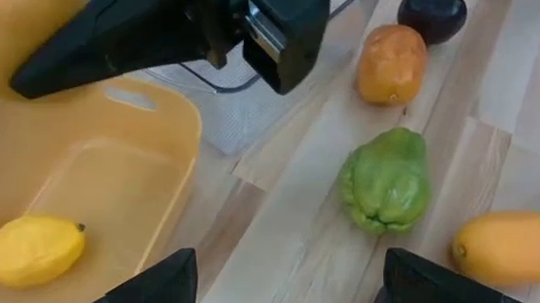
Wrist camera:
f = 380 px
Q1. If a pan meant to centre the green squash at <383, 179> went the right way but far too far, which edge of the view would the green squash drift toward, right or left?
A1. left

Q2. After a quarter turn clockwise of the image, which of the yellow fruit at <33, 250> or the green squash lies closer to the right edge?
A2. the green squash

Q3. A cursor meant for the green squash was placed on the yellow fruit at <33, 250> by mistake. Which direction, as seen in this photo, corrects it: left or right?
A3. right

